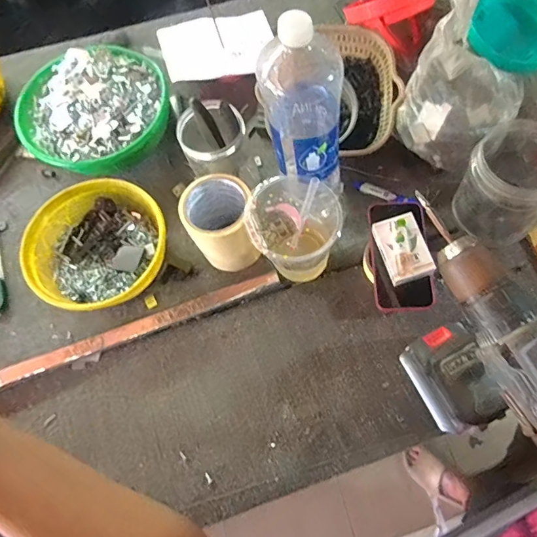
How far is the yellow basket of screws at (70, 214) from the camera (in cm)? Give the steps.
Opposite edges: (19, 246), (167, 246)
True size ≈ 21.3 cm
Size in pixels = 167 - 19 = 148 px
Focal length ≈ 420 px
Distance from the camera = focal length × true size / size in pixels = 420 × 21.3 / 148 = 60.4 cm
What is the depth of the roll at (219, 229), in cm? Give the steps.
Opposite edges: (220, 173), (220, 270)
True size ≈ 13.5 cm
Size in pixels = 270 - 173 = 97 px
Distance from the camera = focal length × true size / size in pixels = 420 × 13.5 / 97 = 58.5 cm
